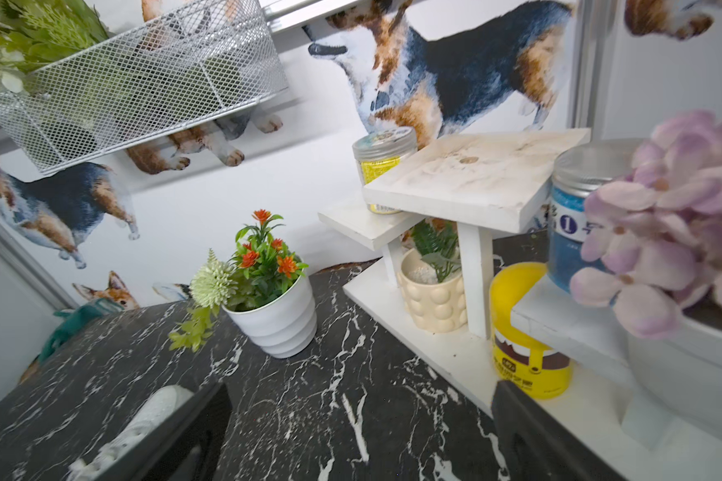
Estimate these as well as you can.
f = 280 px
Euclidean distance to the gripper's fingertips: which is larger, that of the yellow container at (x=527, y=361) or that of the shoe at (x=169, y=397)? Name the object. The shoe
In camera-relative terms, what left/right, up/down and forward/back movement carries the white flower pot at (x=434, y=302) to the position of the shoe at (x=169, y=397)? Use millimetres. 352 mm left / 126 mm down / 26 mm forward
